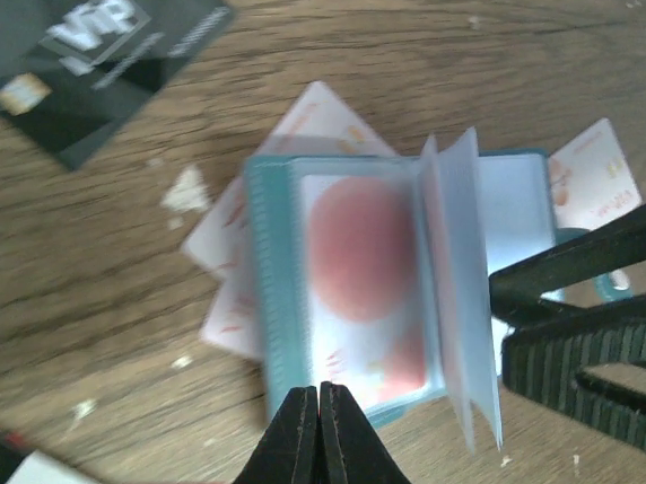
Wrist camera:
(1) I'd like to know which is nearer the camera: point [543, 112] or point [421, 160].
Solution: point [421, 160]
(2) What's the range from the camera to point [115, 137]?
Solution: 0.148 metres
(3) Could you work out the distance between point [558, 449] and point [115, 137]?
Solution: 0.245 metres
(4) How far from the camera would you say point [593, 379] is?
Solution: 0.102 metres
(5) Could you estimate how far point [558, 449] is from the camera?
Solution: 0.219 metres
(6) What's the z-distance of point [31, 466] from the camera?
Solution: 0.129 metres
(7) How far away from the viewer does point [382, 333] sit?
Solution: 0.169 metres
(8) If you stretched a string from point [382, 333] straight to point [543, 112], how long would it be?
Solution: 0.148 metres
